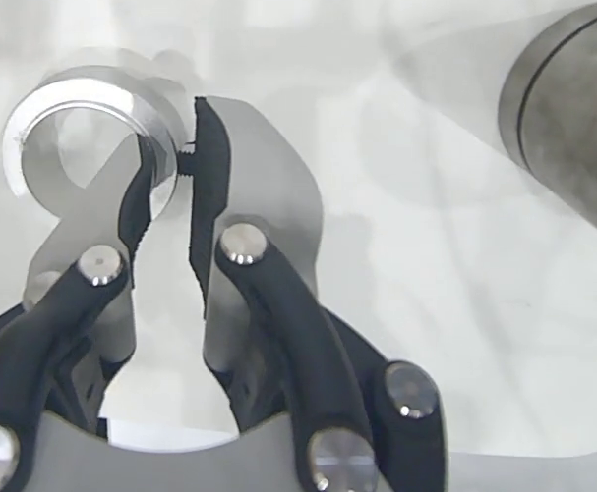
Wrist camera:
The surface at [242, 246] lies at roughly 9 cm from the camera.
The surface at [68, 239] is at a depth of 9 cm.
The z-distance from the camera to the surface at [344, 211] is 15 cm.
The additional distance from the camera to the surface at [397, 166], beyond the surface at [75, 277], is 6 cm.
In the real scene, the surface at [397, 166] and the surface at [344, 211] are separated by 2 cm, point to point.
